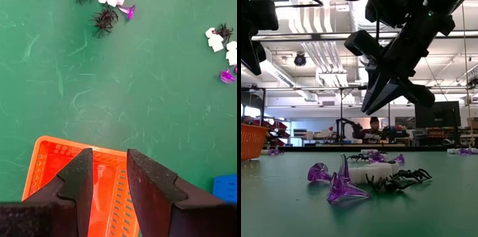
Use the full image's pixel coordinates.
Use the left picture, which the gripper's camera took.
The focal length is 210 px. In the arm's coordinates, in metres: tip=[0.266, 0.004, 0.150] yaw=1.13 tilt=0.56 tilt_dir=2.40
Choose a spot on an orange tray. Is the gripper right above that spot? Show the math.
Orange tray: at (51, 161)
Going straight down, the gripper lands at: (77, 159)
Offset right in the picture ~ -0.030 m
Offset up in the picture ~ -0.002 m
Picture right, in the arm's axes = (cos(yaw), sin(yaw)) = (cos(1.13), sin(1.13)) = (0.427, 0.904)
Picture up, in the arm's axes = (-sin(yaw), cos(yaw)) = (-0.904, 0.427)
Move = offset right * picture right + offset up * picture up = -0.030 * (0.427, 0.904) + (-0.002) * (-0.904, 0.427) = (-0.011, -0.028) m
Goal = tip + move = (0.266, 0.004) + (-0.011, -0.028) = (0.255, -0.024) m
Distance to move = sqrt((-0.011)**2 + (-0.028)**2) = 0.030 m
Lined up (within 0.02 m)? 0.030 >= 0.02, so no
